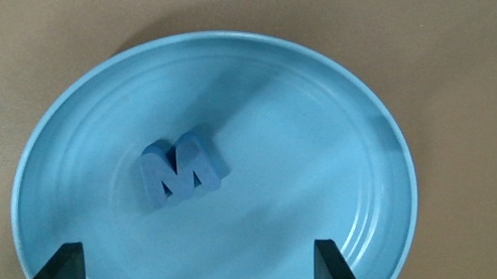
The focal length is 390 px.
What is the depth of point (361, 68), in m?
0.196
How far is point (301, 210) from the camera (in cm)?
21.5
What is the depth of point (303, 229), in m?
0.218
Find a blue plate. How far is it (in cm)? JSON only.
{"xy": [209, 268], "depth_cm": 22.2}
